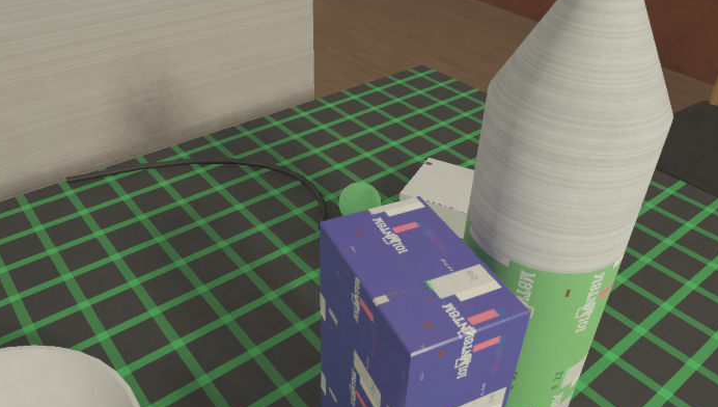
Query: Tell me the distance between the camera and the box seen at (413,327). Report lengths in mm.
Result: 252
Query: In this image, which is closer: the bottle seen at (569,169) or the ball seen at (358,198)?
Result: bottle
Query: Now find how far the box seen at (413,327) is from the ball seen at (358,198). Report lengths in mm.
Result: 317
Query: What's farther from the viewpoint: the spot at pixel (108,356) or the spot at pixel (136,264)?
Result: spot at pixel (136,264)
Query: Compared with the spot at pixel (500,218), is the spot at pixel (609,7) farther from the camera?
Result: No.
Query: So how far away from us is the spot at pixel (319,305) in this picture, in mm?
Result: 499
Query: Tell me the distance from the viewpoint to the spot at pixel (330,395). Report lengths in mm.
Result: 372
Query: What depth does the camera see the spot at pixel (480,373) at, in mm?
Result: 273
